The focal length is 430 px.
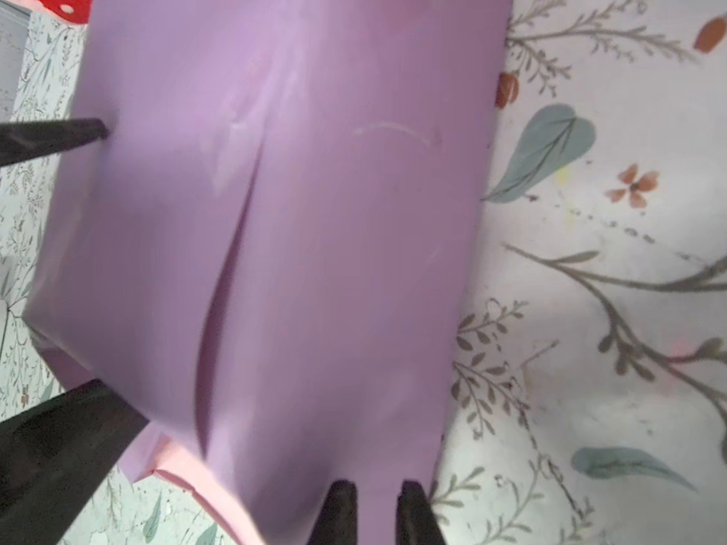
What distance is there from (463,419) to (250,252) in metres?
0.084

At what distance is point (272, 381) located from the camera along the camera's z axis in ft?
0.255

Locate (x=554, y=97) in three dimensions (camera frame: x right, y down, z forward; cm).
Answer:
(5.6, -4.8, 12.3)

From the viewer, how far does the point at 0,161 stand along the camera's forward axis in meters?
0.111

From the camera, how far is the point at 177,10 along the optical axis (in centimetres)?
11.0

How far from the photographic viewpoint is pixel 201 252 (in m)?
0.082

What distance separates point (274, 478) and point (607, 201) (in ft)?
0.331

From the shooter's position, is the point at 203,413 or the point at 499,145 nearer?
the point at 203,413

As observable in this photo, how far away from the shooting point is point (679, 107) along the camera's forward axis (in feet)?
0.338

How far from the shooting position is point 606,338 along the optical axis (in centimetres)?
10.7

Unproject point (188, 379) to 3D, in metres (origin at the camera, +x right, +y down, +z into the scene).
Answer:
(-0.031, 0.018, 0.078)

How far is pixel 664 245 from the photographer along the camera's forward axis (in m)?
0.102

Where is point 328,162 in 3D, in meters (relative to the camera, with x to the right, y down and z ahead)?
(-0.006, -0.019, 0.080)

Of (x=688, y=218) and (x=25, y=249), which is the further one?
(x=25, y=249)

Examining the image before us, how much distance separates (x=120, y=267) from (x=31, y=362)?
356mm

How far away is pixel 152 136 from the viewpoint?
10.8 cm

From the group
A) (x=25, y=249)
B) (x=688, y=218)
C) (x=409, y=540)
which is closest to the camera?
(x=409, y=540)

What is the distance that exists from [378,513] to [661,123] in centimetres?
11.5

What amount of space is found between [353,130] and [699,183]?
0.083 metres

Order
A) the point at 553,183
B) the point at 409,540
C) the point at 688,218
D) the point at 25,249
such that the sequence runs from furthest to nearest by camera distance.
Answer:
the point at 25,249 > the point at 553,183 > the point at 688,218 > the point at 409,540

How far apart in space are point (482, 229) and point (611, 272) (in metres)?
0.038

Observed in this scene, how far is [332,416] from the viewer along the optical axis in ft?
0.292

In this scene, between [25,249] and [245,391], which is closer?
[245,391]
